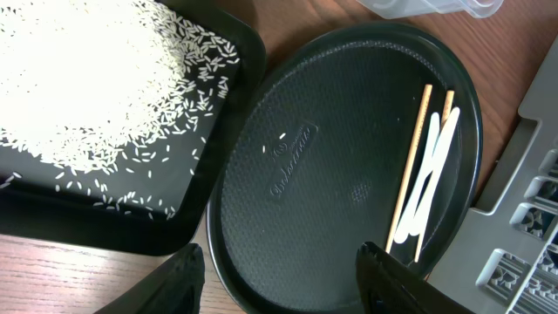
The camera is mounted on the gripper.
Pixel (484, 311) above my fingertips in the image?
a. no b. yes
a.
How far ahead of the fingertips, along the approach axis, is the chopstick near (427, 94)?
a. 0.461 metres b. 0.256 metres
b.
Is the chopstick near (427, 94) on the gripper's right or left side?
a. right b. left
a.
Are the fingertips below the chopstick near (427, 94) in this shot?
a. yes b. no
a.
